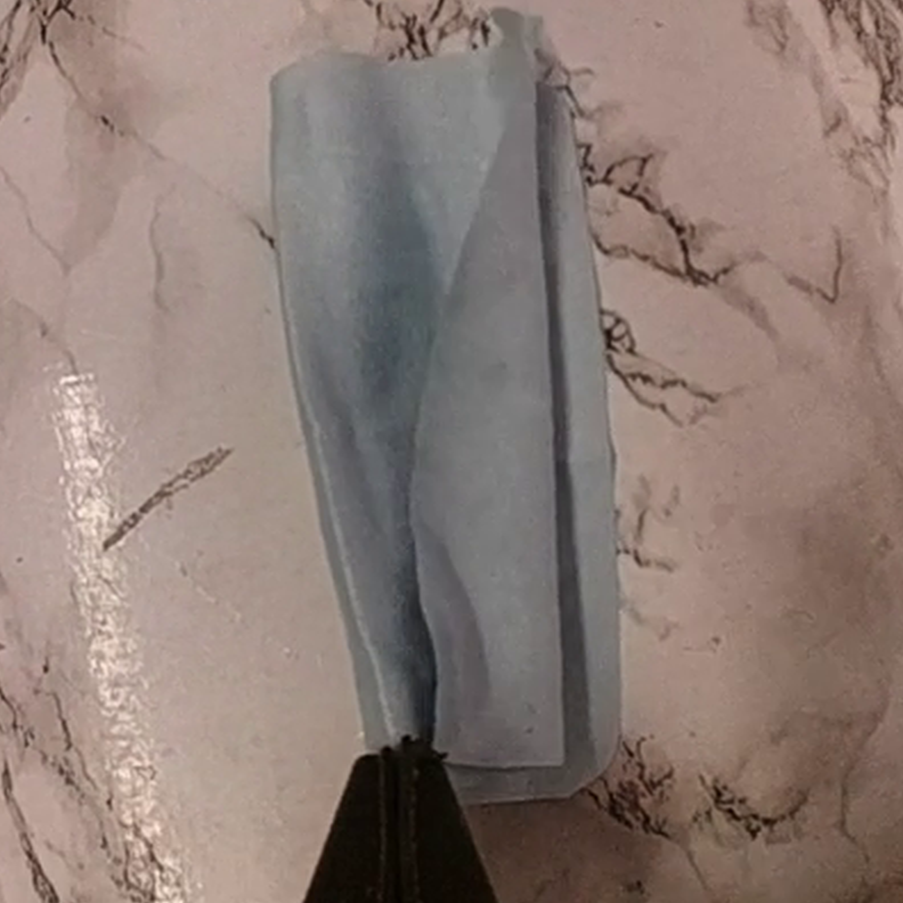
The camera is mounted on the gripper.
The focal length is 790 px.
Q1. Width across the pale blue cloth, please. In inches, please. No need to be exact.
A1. 2 inches

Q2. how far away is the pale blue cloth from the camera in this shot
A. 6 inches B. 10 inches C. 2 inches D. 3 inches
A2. A.

